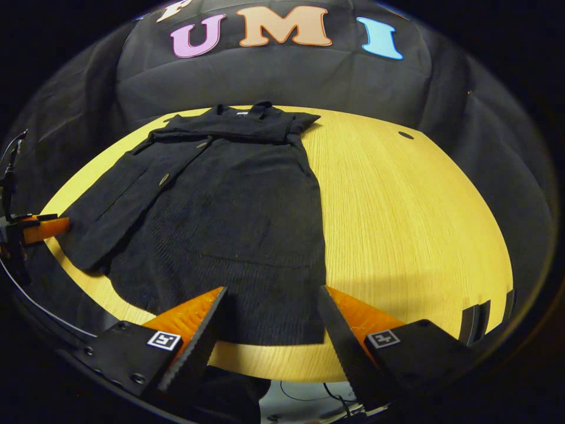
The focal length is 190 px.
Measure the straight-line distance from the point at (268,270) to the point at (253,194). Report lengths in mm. 111 millimeters
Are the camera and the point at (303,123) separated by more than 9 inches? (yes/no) yes
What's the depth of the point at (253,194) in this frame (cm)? 23.2 centimeters
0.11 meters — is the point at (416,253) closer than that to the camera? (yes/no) no
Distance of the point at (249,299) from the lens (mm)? 138 millimeters
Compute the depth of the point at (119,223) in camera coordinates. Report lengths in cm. 18.2 centimeters
